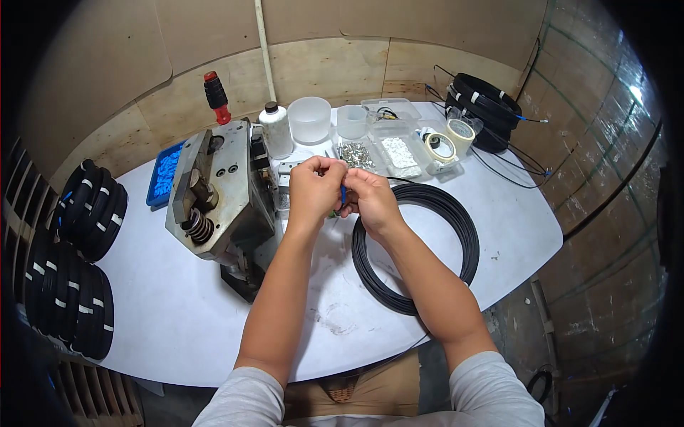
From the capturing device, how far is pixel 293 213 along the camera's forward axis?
0.29 m

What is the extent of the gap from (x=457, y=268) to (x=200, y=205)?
499 mm

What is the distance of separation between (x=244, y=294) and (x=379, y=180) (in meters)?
0.34

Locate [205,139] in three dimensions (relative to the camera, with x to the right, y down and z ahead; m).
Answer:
(-0.197, -0.112, 0.263)

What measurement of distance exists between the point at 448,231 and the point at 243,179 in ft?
1.48

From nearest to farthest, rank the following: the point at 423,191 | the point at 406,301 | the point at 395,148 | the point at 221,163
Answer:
1. the point at 221,163
2. the point at 406,301
3. the point at 423,191
4. the point at 395,148

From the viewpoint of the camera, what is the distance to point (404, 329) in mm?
366

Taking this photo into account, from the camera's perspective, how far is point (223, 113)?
0.32 metres

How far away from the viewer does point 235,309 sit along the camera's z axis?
0.38m

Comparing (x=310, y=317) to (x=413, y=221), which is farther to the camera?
(x=413, y=221)

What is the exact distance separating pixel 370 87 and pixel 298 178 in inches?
28.69

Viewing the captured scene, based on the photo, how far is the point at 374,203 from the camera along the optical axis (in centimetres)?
30.4

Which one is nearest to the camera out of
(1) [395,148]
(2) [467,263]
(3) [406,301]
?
(3) [406,301]

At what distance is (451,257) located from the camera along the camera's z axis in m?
0.45

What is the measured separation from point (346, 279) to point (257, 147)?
1.017 feet

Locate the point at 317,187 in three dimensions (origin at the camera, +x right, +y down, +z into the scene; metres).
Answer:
(-0.030, -0.038, 0.289)

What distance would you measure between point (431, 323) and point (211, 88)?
0.53m

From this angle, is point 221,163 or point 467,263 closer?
point 221,163

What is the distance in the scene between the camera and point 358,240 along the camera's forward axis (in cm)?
42.5

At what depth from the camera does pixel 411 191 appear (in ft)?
1.62

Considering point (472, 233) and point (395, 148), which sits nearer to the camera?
point (472, 233)

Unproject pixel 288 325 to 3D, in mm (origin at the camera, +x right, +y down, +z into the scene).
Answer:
(-75, 159, 285)

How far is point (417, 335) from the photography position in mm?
358
